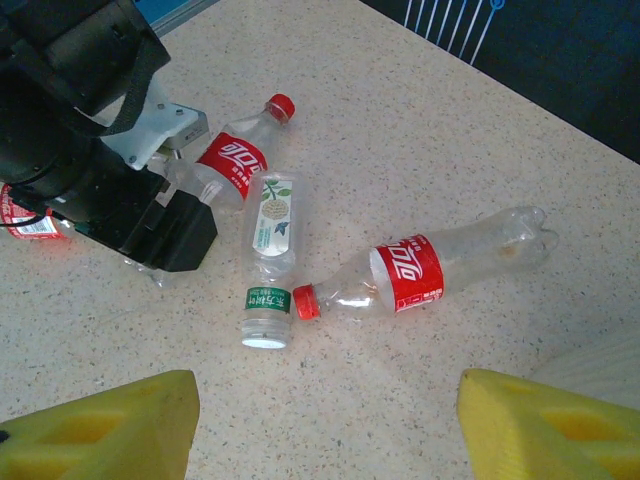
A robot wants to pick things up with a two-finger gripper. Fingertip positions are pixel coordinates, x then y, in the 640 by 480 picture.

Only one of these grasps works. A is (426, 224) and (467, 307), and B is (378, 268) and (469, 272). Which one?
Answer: A

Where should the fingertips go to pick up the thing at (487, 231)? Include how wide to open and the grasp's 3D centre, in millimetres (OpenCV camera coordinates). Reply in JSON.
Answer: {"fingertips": [[411, 232], [444, 310]], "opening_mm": 80, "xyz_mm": [97, 24, 359]}

